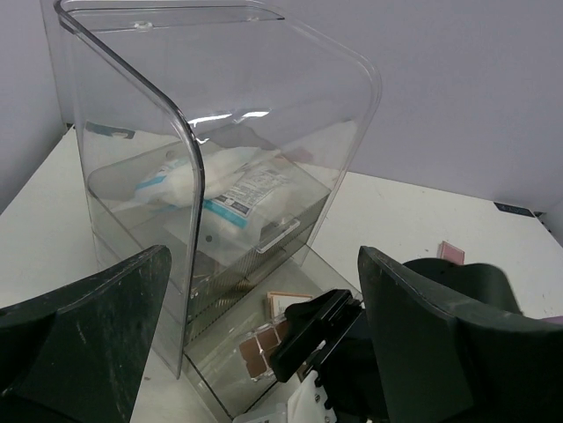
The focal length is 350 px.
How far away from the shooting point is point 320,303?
321 mm

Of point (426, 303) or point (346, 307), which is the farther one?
point (346, 307)

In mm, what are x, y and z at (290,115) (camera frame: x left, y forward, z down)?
(-21, 459, -132)

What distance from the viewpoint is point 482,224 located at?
0.778 meters

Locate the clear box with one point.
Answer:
(220, 132)

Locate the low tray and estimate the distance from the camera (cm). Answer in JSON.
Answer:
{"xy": [303, 263], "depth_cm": 56.3}

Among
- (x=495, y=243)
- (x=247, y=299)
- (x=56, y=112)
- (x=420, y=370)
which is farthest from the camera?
(x=495, y=243)

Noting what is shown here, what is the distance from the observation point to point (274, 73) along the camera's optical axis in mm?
397

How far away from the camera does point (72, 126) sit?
66.2 centimetres

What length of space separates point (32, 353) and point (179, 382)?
1.190 ft

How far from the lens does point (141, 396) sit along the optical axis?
1.212 ft

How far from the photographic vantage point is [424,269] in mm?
195

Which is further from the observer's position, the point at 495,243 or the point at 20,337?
the point at 495,243

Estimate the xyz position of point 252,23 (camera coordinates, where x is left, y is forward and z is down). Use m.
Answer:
(0.022, 0.342, -0.191)

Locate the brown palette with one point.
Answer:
(265,344)

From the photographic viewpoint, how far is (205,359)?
41.4 cm

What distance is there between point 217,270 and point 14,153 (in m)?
0.418

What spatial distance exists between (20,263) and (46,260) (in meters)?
0.028

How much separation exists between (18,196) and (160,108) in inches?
18.33

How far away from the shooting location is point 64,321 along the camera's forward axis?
7.8cm
